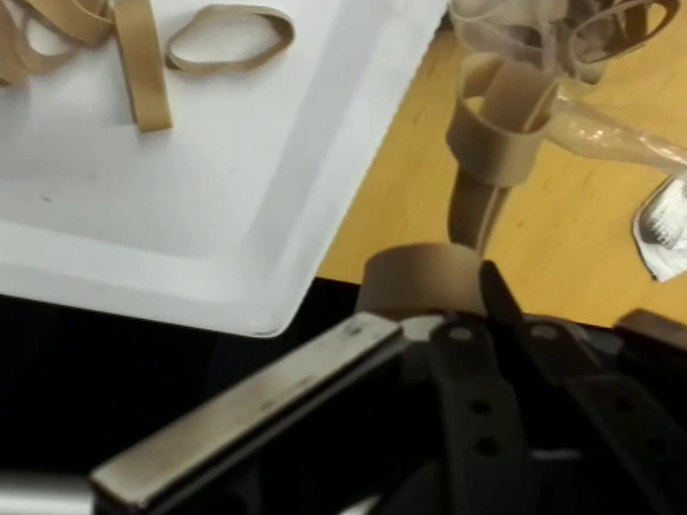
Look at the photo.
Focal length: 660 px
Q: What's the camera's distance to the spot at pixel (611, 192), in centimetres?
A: 55.6
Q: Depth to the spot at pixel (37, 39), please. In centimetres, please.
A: 26.5
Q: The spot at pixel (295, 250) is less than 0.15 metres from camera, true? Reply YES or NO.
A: NO
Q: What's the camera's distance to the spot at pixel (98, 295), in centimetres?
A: 34.5
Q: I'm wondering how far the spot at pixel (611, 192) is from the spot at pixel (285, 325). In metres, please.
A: 0.329
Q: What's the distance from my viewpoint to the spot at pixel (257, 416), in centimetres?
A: 10.1
